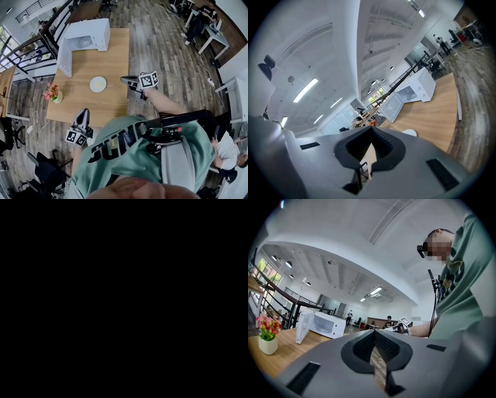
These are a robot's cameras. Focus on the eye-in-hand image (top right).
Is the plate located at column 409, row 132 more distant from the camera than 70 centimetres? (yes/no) no
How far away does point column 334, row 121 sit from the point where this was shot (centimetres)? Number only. 481.1
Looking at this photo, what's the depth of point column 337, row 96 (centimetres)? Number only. 522.5
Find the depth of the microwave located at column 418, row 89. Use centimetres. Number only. 44.9
